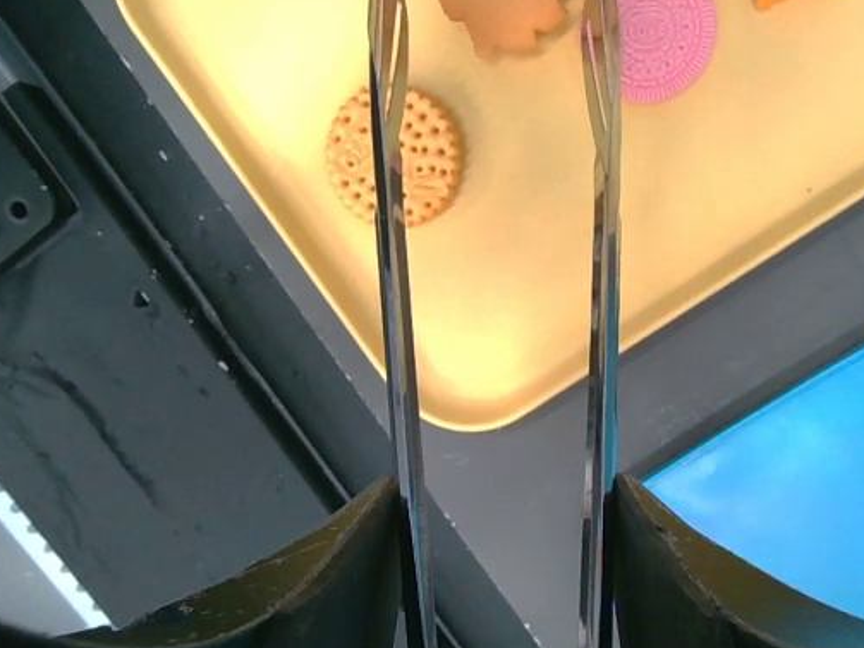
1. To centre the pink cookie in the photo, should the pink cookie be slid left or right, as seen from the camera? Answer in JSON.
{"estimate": "left"}
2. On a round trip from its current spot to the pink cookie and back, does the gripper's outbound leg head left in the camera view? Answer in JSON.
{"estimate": "no"}
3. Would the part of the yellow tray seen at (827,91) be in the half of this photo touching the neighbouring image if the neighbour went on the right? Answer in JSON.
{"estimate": "yes"}
